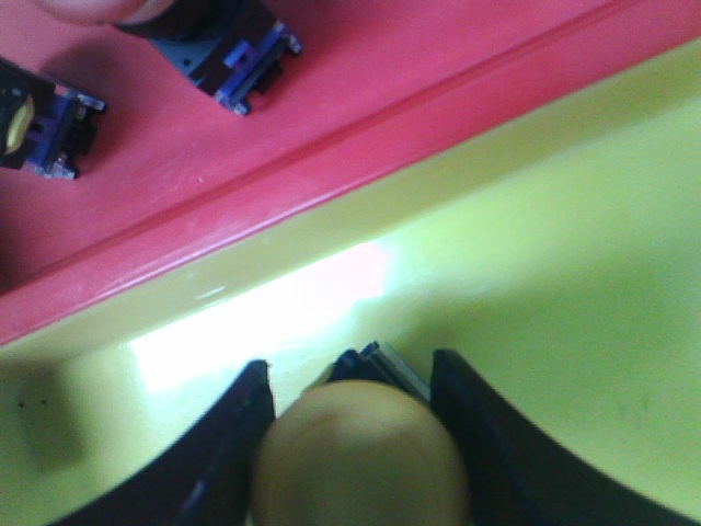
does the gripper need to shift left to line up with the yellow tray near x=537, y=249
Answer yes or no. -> no
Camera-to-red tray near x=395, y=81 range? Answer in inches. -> Its depth is about 6.7 inches.
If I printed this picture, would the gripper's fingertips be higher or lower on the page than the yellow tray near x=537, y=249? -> In the picture, the gripper's fingertips appear lower than the yellow tray near x=537, y=249.
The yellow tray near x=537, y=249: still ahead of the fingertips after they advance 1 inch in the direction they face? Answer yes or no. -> yes
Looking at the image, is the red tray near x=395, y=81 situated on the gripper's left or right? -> Right, as far as I can tell.
